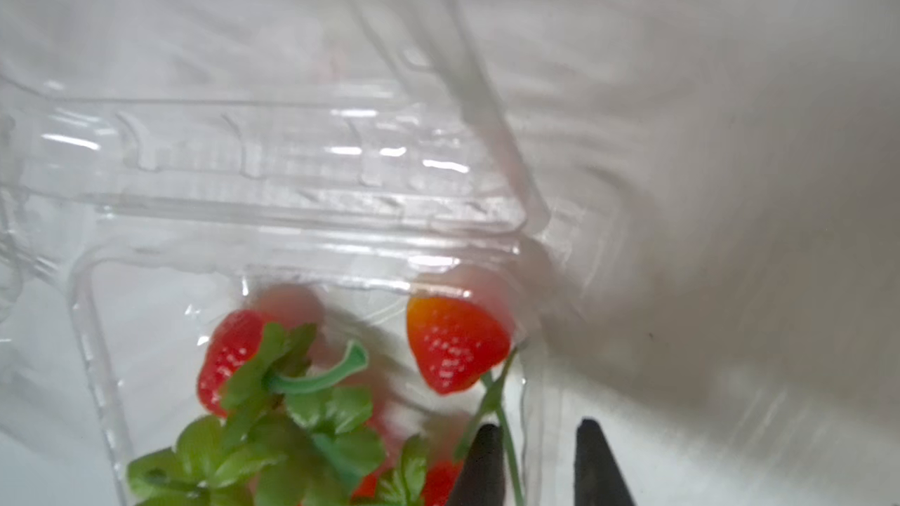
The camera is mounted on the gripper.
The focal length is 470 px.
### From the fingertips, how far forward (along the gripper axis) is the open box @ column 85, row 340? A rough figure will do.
About 4 cm

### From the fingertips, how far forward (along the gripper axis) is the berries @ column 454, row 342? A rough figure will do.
About 2 cm

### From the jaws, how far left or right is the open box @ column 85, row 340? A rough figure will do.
13 cm left

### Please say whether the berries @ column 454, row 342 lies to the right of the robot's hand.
No

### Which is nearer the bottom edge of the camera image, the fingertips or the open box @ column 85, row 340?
The fingertips

